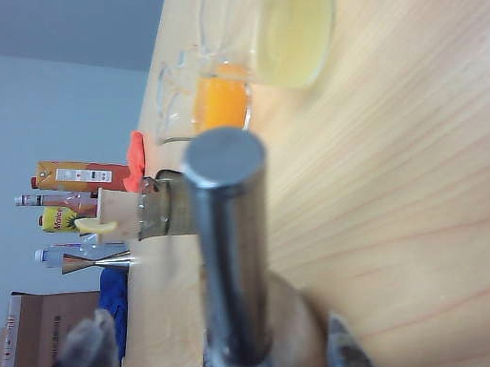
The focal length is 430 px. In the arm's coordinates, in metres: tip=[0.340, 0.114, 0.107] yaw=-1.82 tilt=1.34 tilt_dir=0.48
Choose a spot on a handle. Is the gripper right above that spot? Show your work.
Handle: at (228, 236)
Where the gripper would land: (489, 322)
Gap right in the picture ≈ -0.001 m
Gap up in the picture ≈ 0.020 m
Picture right, in the arm's axes = (cos(yaw), sin(yaw)) = (cos(-1.82), sin(-1.82)) = (-0.247, -0.969)
Picture up, in the arm's axes = (-sin(yaw), cos(yaw)) = (0.969, -0.247)
Move = gap right * picture right + gap up * picture up = -0.001 * (-0.247, -0.969) + 0.020 * (0.969, -0.247) = (0.020, -0.004) m
Goal = tip + move = (0.340, 0.114) + (0.020, -0.004) = (0.360, 0.110) m
Distance to move = sqrt(0.020^2 + (-0.004)^2) = 0.02040 m
Lined up (within 0.02 m)? 0.02040 >= 0.02, so no
